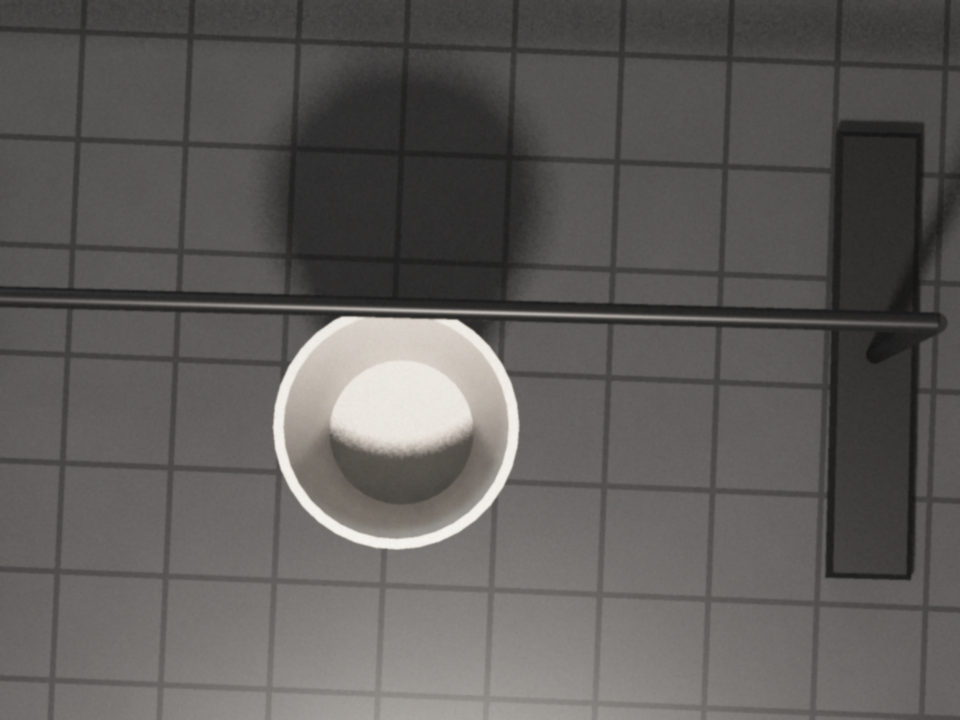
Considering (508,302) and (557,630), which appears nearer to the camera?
(508,302)

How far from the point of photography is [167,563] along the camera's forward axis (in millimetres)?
1403

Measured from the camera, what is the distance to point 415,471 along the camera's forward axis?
50.90 inches

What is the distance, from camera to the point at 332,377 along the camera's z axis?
126.9 centimetres

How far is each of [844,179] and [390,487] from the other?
21.9 centimetres

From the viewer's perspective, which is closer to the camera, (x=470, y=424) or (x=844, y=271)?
(x=470, y=424)

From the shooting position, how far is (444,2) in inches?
55.61

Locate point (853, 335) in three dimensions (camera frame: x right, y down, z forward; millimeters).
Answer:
(133, -9, 1394)

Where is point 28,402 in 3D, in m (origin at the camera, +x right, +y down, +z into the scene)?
(-0.163, 0.015, 1.406)

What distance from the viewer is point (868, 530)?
4.562ft

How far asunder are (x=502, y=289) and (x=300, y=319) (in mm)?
74

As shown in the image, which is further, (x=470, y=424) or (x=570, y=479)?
(x=570, y=479)

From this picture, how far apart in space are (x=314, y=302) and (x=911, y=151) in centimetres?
29.3

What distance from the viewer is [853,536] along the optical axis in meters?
1.391

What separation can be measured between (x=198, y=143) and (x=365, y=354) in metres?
0.170

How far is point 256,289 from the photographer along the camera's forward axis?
4.618 ft

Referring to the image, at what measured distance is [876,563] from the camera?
1.390m

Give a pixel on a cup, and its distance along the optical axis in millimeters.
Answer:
(396,429), 1293 millimeters
